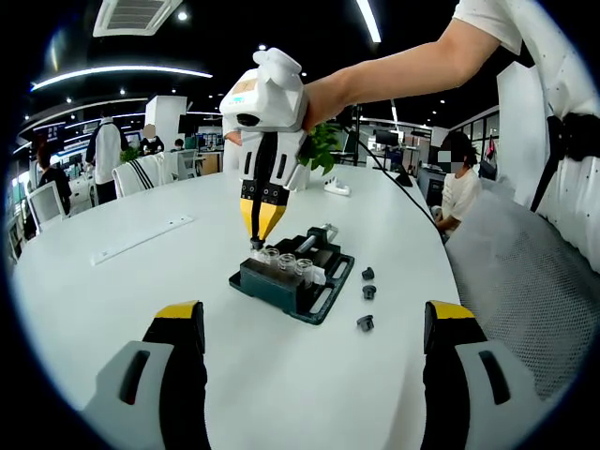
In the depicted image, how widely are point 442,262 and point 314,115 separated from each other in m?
0.337

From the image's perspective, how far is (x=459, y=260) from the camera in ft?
0.987

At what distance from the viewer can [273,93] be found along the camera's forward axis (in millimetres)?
144

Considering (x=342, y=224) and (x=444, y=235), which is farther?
(x=444, y=235)

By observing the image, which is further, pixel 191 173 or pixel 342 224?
pixel 191 173

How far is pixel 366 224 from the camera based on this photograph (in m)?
0.474

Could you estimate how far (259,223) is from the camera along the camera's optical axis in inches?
8.70

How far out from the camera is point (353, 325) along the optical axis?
193mm

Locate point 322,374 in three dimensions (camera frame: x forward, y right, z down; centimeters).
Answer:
(13.7, 1.0, 13.7)

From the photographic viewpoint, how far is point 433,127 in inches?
183.88

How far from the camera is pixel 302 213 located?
521mm

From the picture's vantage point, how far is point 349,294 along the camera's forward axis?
0.797 ft

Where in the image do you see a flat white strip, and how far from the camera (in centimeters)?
(142, 239), 31.6 centimeters

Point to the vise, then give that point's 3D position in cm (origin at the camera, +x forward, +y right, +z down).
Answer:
(292, 282), at (19.8, -1.9, 6.5)

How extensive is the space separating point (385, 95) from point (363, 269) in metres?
0.255

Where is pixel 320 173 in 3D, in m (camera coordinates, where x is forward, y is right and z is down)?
(1.159, 0.058, -0.274)

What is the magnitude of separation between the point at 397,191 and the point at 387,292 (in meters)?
0.757

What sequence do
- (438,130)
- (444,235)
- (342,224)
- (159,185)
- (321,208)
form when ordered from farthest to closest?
(438,130) > (444,235) > (159,185) > (321,208) > (342,224)

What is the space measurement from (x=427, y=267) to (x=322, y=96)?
0.313 metres
